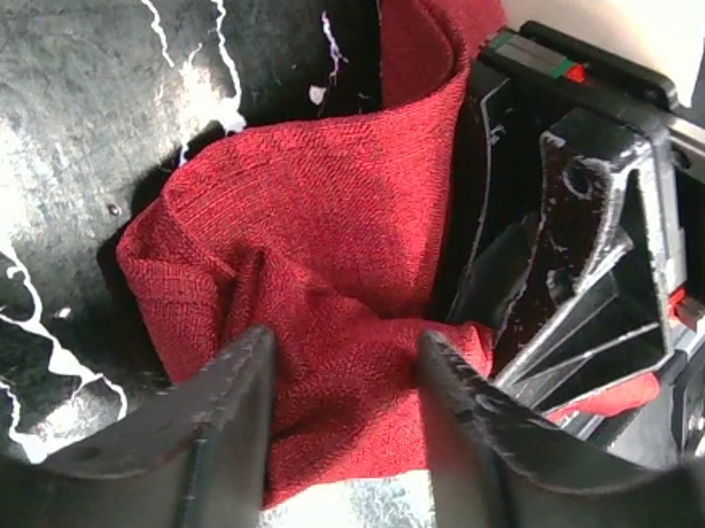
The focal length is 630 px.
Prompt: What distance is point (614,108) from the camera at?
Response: Approximately 5.5 inches

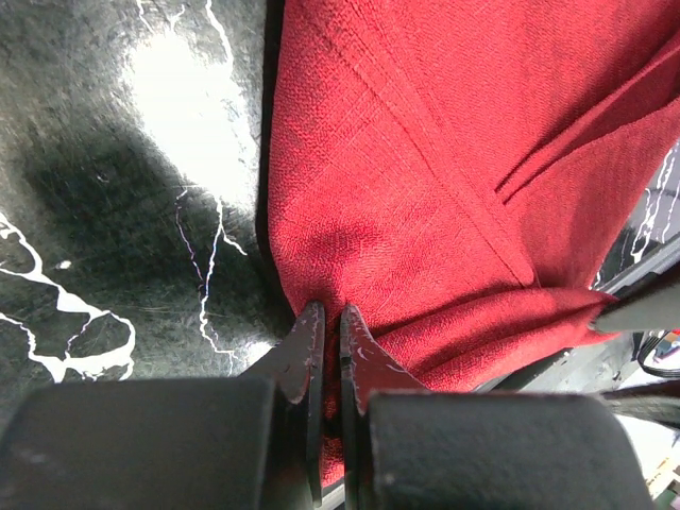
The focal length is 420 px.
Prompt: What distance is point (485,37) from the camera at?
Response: Approximately 5.8 inches

